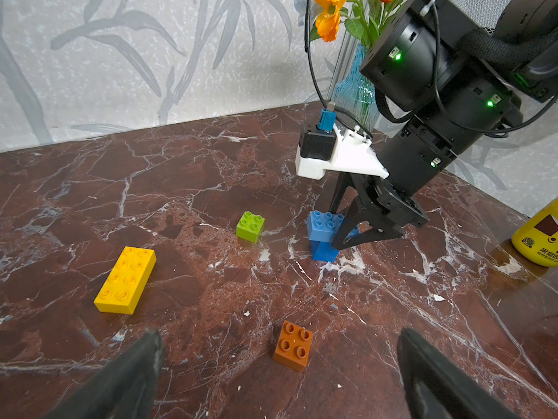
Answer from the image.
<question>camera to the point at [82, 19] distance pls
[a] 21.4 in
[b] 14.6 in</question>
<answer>b</answer>
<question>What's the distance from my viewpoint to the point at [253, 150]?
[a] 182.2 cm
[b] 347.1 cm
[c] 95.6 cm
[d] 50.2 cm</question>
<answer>d</answer>
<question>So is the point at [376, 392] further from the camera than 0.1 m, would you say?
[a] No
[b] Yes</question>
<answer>b</answer>
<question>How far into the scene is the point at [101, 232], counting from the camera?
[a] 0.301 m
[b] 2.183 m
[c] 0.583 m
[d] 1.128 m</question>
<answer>a</answer>
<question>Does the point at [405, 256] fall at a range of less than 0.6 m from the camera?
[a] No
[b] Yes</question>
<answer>b</answer>
